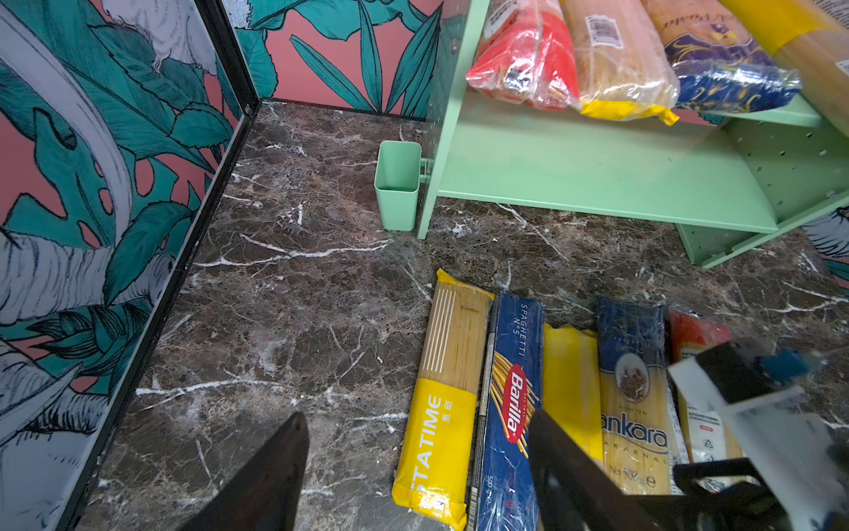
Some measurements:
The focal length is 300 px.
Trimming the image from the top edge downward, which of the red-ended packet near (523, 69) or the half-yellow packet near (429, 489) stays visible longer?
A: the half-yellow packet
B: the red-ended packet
A: the half-yellow packet
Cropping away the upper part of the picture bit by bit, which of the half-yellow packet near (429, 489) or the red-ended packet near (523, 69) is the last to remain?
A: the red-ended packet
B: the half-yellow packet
B: the half-yellow packet
